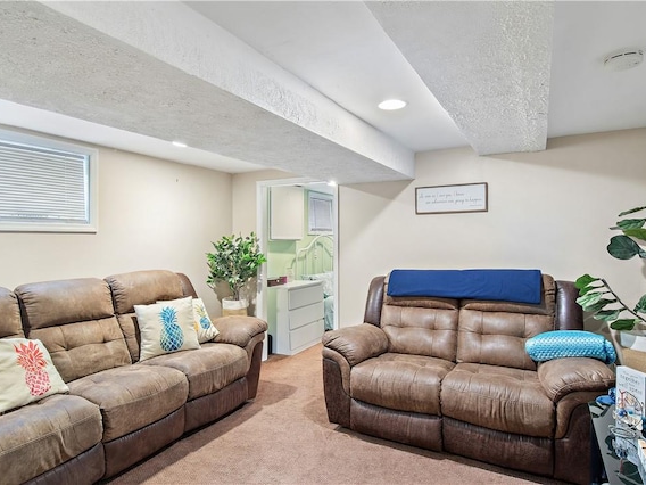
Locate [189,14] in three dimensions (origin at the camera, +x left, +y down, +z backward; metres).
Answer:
(0.48, -0.82, -1.45)

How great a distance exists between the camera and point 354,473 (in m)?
2.32

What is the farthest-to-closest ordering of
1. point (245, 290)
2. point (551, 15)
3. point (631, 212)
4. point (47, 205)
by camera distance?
point (245, 290) > point (47, 205) > point (631, 212) > point (551, 15)

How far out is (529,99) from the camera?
198 cm

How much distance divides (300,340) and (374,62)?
3784 mm

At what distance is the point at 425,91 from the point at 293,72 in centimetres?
78

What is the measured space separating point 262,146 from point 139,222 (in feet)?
6.35

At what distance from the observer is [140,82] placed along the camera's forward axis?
1.55 metres

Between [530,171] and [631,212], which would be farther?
[530,171]

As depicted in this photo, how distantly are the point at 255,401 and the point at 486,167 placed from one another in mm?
2826

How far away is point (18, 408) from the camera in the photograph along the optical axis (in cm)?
214

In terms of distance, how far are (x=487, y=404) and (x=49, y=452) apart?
7.57 ft

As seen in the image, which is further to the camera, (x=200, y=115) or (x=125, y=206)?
(x=125, y=206)

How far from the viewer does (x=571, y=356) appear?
8.03ft

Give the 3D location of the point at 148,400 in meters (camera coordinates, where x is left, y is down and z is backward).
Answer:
(1.06, 0.96, -2.45)

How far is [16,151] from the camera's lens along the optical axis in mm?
3003

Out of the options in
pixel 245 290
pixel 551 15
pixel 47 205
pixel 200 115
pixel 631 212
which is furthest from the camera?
pixel 245 290

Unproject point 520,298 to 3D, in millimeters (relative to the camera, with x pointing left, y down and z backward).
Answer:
(-1468, 419, -2942)

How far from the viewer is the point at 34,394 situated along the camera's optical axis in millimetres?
2237

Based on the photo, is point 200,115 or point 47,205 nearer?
point 200,115

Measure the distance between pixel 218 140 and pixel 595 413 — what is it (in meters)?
2.44

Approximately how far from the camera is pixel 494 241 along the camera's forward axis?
3.42 metres

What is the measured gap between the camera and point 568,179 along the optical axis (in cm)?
313
